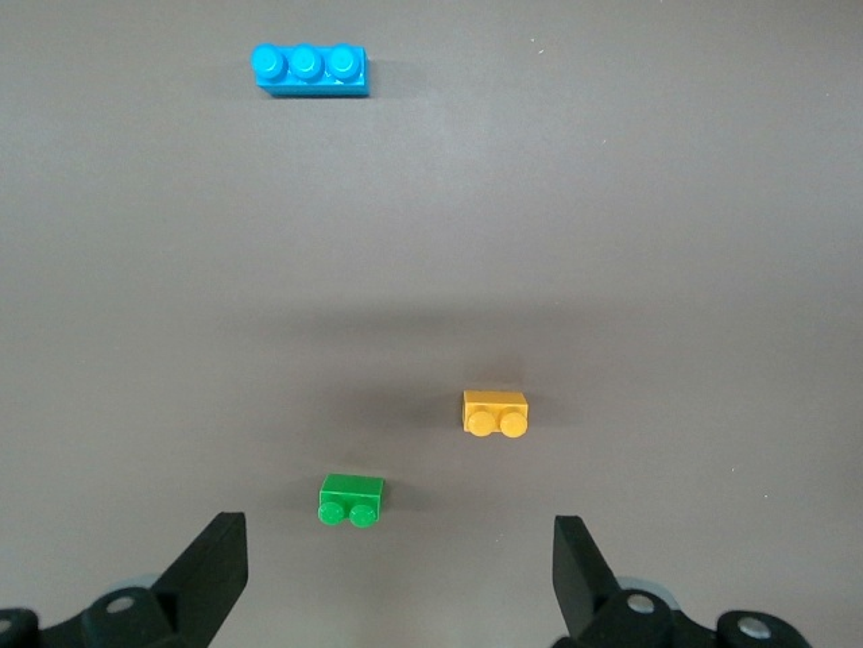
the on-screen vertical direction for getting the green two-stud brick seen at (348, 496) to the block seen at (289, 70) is up
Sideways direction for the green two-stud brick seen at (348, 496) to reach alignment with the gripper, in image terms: right.
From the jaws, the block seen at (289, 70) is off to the left as seen in the photo.
